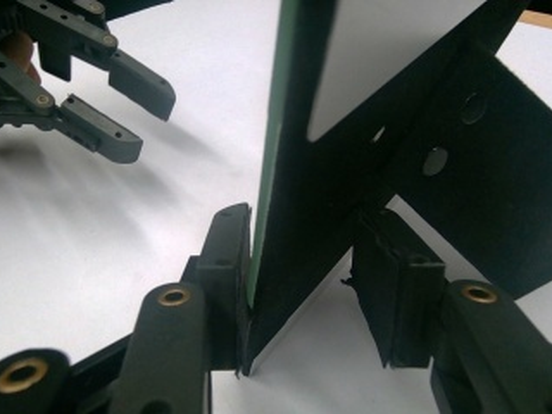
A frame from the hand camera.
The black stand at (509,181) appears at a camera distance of 116 mm.
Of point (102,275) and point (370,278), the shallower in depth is point (370,278).
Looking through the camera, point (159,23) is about 424 mm away.
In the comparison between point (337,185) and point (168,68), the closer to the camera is point (337,185).
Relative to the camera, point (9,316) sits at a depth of 175 mm.
